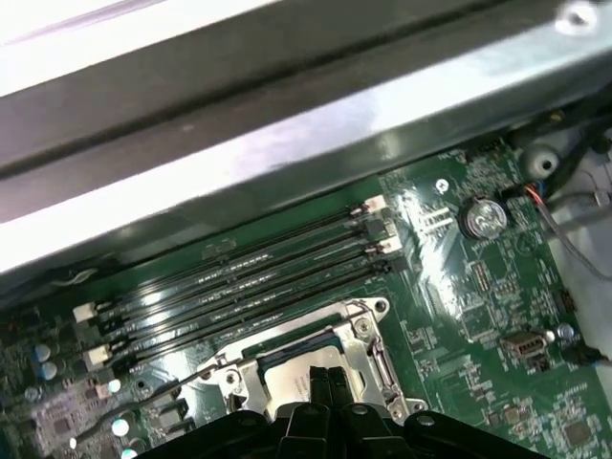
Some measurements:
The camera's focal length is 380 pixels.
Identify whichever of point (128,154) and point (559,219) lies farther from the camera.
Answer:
point (559,219)
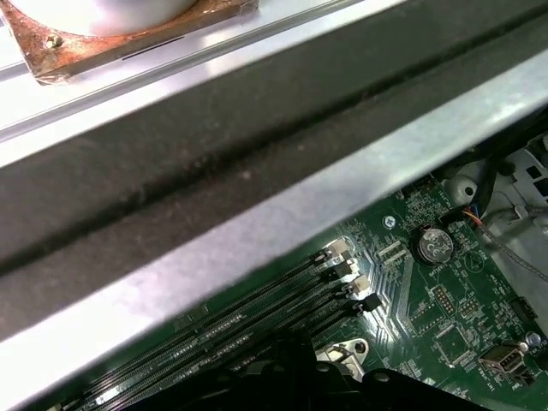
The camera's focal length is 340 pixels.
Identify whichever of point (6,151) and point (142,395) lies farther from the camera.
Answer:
point (6,151)
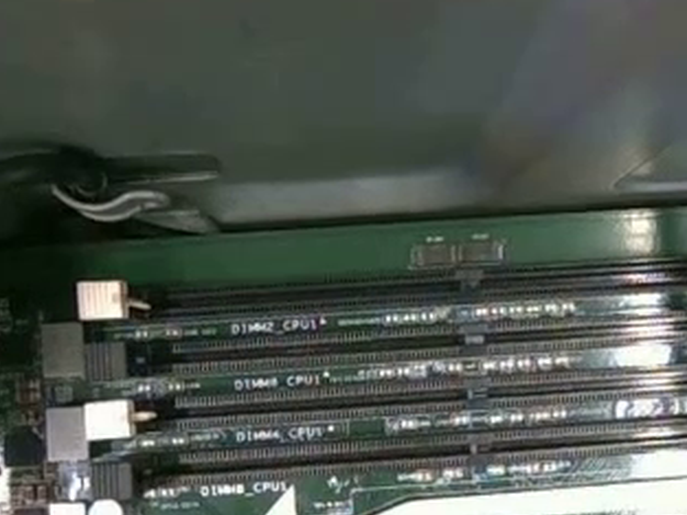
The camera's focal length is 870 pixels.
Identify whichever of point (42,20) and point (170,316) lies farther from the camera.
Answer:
point (170,316)
